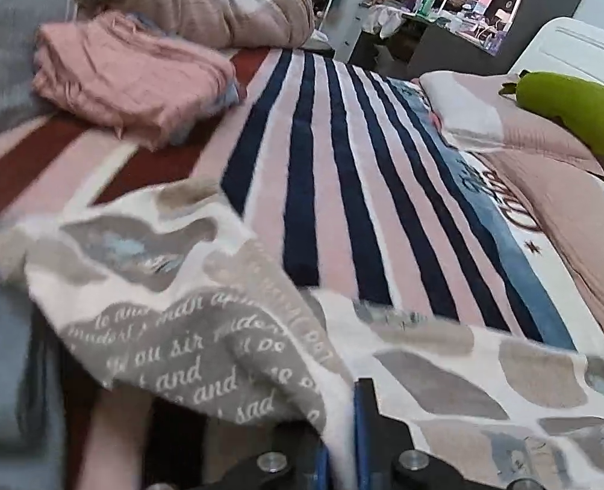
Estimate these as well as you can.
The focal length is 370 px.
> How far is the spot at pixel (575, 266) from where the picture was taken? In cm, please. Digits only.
48.2
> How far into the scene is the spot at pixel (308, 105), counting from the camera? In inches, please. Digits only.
27.0
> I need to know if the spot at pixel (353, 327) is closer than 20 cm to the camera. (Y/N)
N
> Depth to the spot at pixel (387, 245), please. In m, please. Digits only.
0.378
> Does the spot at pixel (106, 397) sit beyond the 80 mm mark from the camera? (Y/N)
Y
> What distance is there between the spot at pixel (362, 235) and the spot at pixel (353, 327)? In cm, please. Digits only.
14.4
